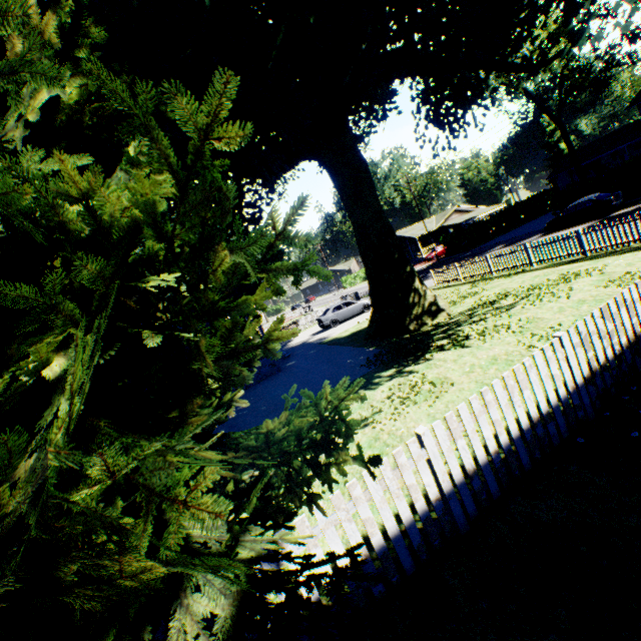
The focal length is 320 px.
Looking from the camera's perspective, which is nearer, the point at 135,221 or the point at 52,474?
the point at 52,474

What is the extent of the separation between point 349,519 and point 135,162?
386 centimetres

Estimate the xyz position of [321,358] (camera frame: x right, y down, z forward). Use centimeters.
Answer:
(3, 204, 1738)

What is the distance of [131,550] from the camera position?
1103 millimetres

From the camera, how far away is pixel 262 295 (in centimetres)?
321

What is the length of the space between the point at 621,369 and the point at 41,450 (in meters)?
7.59

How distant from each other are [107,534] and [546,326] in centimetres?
1091

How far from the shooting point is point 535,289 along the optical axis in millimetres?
13008

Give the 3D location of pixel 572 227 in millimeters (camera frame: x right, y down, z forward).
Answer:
(18936, -6965, 24094)

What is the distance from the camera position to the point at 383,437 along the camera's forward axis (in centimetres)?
719

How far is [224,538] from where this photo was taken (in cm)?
262

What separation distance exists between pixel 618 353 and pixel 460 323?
24.9 feet

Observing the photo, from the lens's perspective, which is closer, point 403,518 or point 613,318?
point 403,518

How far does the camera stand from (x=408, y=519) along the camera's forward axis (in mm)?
3875

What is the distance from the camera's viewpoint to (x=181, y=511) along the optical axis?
1.38 metres

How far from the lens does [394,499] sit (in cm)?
382

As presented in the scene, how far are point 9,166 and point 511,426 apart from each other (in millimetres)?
5671

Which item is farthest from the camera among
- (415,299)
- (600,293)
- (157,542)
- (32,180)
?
(415,299)

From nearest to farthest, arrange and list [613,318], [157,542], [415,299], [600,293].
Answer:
[157,542]
[613,318]
[600,293]
[415,299]

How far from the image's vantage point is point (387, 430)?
740cm

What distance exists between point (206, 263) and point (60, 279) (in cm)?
77

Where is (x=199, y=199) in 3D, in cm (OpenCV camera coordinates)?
(-76, -76, 202)

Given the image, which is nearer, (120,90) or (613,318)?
(120,90)
